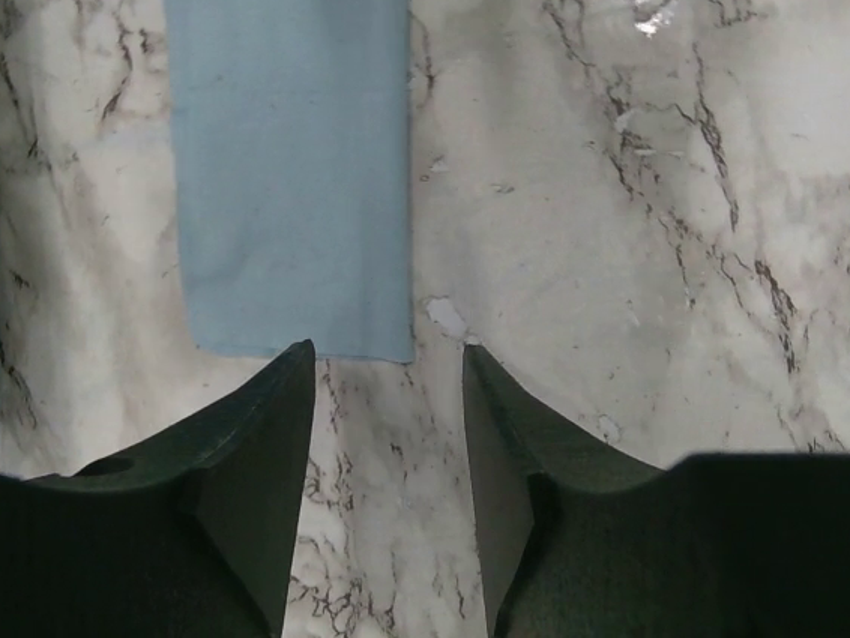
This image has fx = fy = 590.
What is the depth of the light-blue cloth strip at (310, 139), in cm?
17.6
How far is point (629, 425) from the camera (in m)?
0.160
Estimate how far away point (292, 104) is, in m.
0.165
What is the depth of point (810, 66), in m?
0.143
